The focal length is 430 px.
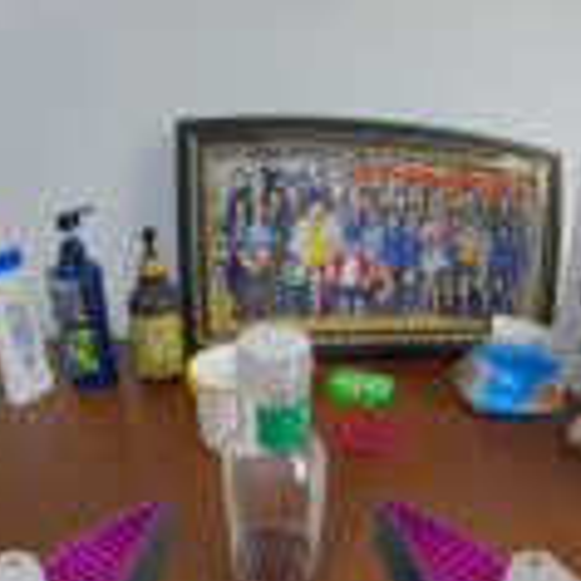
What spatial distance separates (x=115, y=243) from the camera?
0.638 m

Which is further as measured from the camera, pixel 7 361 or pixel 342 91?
pixel 342 91

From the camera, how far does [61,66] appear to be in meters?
0.549

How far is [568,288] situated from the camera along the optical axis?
52.5 centimetres

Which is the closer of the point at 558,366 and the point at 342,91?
the point at 558,366

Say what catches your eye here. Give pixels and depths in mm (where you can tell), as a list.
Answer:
- white cup-like vessel (219, 396): 387 mm
- clear water bottle (273, 470)

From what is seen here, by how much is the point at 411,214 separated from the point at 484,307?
0.630 ft

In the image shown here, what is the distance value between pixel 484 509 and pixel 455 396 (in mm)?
205

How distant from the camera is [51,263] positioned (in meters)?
0.635

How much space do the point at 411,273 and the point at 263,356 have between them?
1.477 ft

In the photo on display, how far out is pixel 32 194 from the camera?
60.2 centimetres

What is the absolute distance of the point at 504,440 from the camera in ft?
1.434

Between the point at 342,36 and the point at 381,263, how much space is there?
0.358 meters

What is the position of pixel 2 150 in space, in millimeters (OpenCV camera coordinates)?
(-476, -253, 574)

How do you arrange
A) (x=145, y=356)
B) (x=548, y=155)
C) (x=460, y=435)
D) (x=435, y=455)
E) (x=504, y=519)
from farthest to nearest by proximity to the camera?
(x=548, y=155), (x=145, y=356), (x=460, y=435), (x=435, y=455), (x=504, y=519)

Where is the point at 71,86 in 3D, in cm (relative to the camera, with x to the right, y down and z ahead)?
(-34.0, -33.7, 56.1)

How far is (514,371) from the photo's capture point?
48.1cm

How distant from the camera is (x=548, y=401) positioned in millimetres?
476
